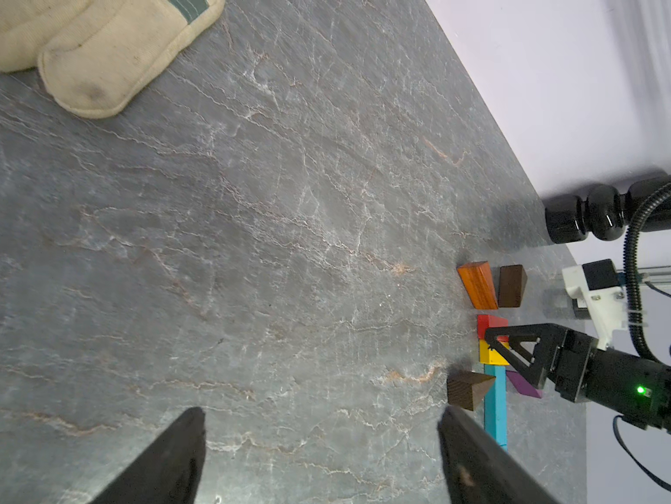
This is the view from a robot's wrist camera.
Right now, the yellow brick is 36.6 cm from the gripper tips.
